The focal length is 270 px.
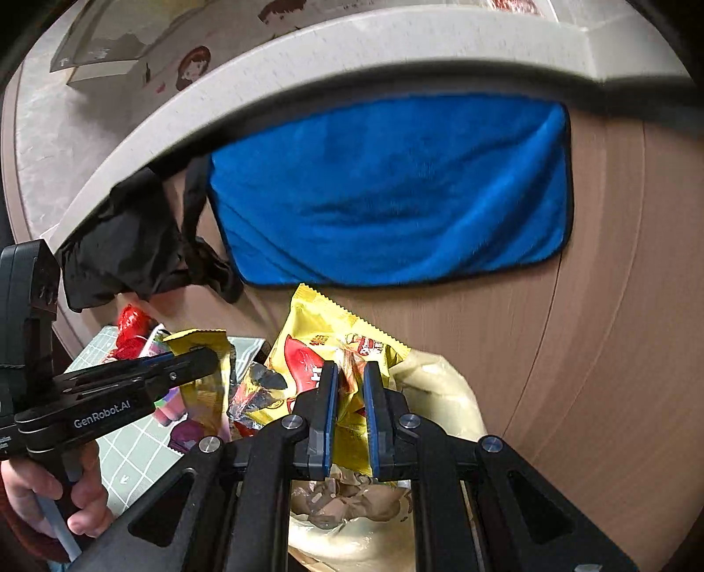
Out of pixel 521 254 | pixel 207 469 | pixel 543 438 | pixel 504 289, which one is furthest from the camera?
pixel 543 438

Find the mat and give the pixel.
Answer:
[132,449]

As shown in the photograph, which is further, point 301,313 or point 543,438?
point 543,438

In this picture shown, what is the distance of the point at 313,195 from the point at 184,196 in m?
0.142

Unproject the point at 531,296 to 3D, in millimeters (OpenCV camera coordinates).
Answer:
(188, -2, 237)

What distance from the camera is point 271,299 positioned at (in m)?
0.321

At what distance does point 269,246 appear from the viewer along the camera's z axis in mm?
266

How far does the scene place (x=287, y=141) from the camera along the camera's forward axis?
20.6 centimetres

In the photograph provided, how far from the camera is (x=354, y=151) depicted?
198mm

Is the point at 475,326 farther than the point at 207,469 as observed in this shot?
Yes

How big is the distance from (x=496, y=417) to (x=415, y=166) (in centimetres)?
38.3

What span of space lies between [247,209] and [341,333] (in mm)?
173

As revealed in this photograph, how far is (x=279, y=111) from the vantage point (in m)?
0.196

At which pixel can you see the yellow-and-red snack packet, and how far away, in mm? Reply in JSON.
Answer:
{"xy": [326, 343], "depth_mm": 147}

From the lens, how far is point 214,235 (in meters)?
0.282

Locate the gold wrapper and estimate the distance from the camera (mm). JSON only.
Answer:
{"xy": [207, 383], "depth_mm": 174}

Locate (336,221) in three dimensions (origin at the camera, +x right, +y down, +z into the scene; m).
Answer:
(-0.013, -0.069, 0.237)

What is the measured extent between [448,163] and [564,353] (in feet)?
0.894

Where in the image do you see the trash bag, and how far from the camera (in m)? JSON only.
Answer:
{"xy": [440, 396], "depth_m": 0.236}

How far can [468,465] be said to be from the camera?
2.42 inches

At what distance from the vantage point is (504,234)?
0.202 m
